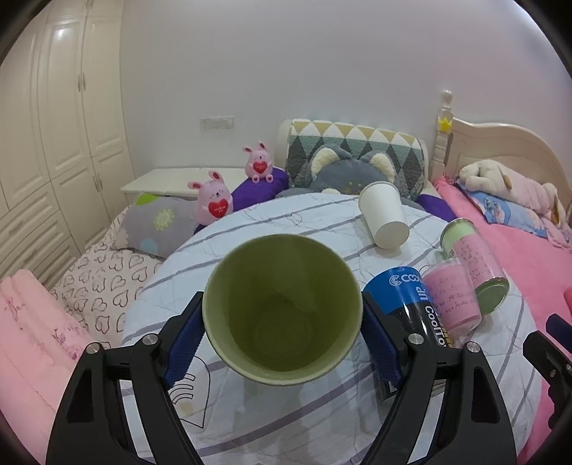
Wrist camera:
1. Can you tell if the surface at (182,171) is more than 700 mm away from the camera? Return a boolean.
True
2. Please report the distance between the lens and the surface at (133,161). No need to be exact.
Roughly 1524 mm
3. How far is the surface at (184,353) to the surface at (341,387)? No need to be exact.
Roughly 136 mm
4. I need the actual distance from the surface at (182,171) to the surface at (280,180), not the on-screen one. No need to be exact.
Roughly 846 mm
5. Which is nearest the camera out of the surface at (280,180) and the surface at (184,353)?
The surface at (184,353)
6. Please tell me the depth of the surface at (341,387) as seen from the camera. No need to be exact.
Roughly 143 mm
